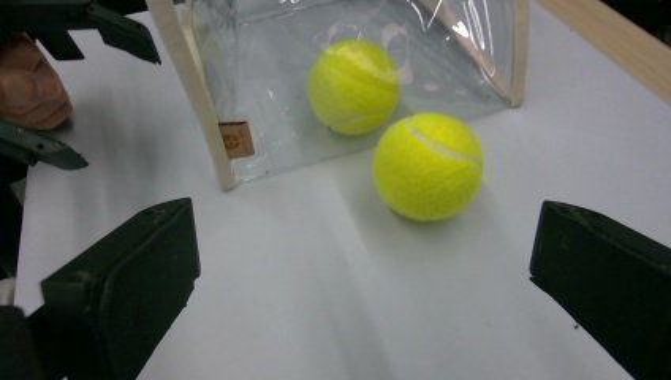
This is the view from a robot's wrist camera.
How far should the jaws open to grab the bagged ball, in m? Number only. 0.063
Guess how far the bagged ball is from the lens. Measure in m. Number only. 0.222
